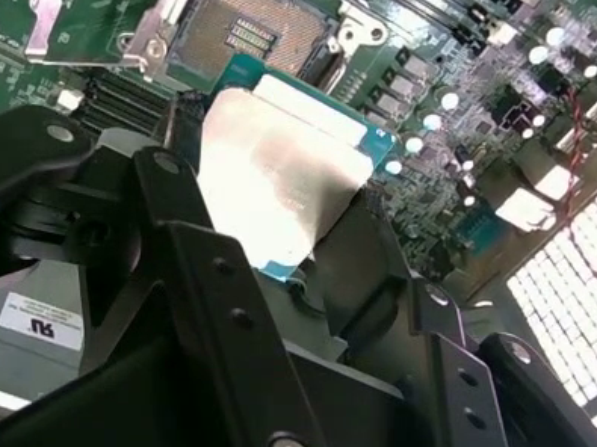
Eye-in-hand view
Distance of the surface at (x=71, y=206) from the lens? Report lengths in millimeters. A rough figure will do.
100 mm

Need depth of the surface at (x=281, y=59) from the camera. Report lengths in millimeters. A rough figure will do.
265 mm

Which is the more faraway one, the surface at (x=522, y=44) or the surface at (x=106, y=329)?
The surface at (x=522, y=44)

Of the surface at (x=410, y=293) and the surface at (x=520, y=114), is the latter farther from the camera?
Yes

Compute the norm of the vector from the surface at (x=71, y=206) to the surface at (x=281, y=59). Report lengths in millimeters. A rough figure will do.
182 mm

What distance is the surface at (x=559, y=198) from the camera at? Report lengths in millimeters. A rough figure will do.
293 mm

